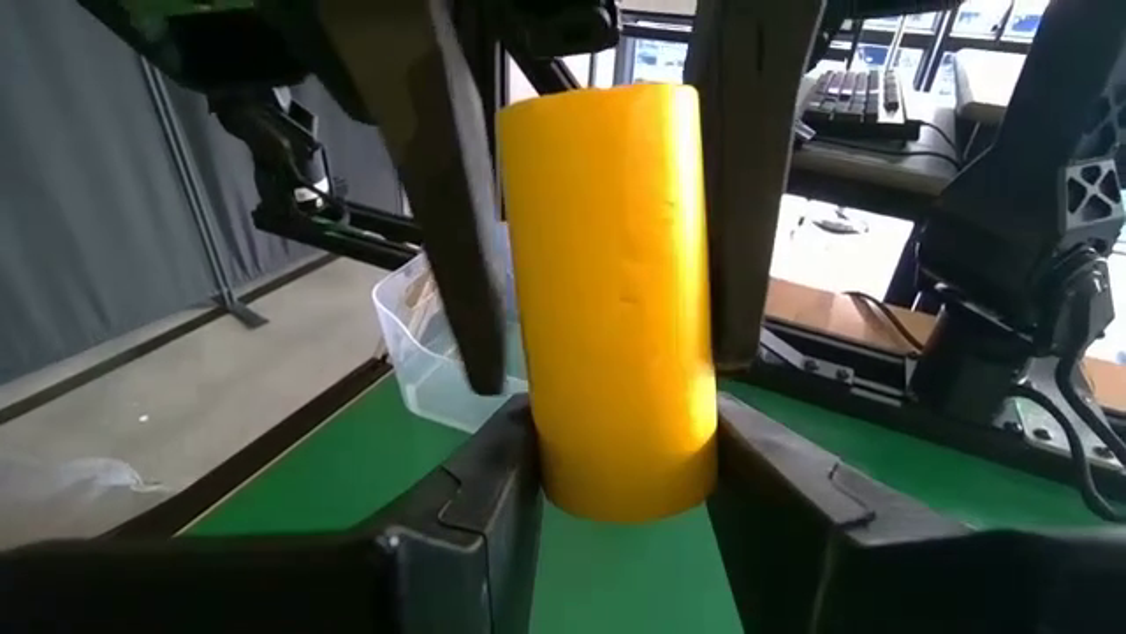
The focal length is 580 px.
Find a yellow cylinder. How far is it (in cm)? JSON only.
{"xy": [600, 147], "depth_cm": 7.2}
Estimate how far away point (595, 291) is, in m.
0.076
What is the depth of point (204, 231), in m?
1.863
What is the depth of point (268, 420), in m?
1.517
